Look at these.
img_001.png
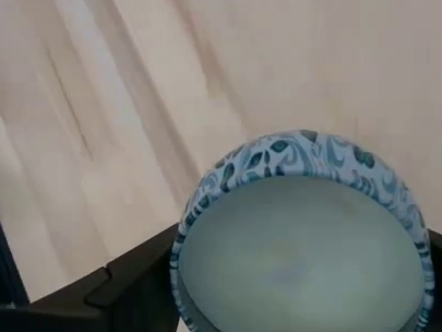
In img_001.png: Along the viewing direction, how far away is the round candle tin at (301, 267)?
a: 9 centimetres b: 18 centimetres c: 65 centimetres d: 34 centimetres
a
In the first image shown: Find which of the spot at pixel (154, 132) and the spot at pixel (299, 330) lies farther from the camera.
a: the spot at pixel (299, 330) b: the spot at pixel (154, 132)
b
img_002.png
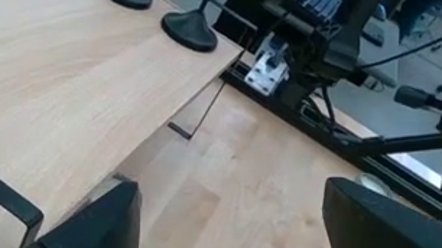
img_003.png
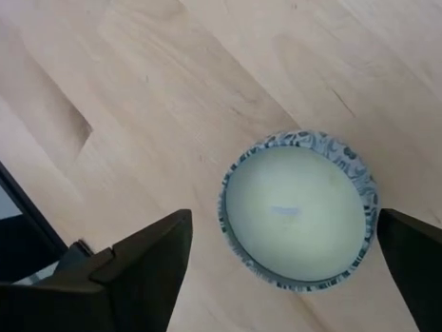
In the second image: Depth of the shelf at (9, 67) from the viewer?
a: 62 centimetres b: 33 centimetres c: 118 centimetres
b
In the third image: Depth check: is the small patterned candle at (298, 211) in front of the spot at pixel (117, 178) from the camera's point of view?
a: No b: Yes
b
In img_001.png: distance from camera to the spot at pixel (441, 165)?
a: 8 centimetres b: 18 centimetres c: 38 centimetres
b
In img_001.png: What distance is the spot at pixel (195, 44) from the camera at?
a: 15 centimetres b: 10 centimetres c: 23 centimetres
c
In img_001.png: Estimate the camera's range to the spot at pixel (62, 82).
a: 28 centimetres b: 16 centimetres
a
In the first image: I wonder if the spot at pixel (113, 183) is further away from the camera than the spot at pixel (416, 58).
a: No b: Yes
b
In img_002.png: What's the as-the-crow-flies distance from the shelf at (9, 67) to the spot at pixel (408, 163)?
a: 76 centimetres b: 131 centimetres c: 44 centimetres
a
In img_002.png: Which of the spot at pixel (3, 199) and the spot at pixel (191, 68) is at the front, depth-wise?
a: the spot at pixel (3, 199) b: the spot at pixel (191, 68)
a
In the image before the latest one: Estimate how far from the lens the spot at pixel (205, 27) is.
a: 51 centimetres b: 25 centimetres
a
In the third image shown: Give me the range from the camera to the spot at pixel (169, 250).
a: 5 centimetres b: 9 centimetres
b
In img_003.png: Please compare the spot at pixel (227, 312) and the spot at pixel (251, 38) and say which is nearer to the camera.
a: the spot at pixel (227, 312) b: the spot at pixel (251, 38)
b
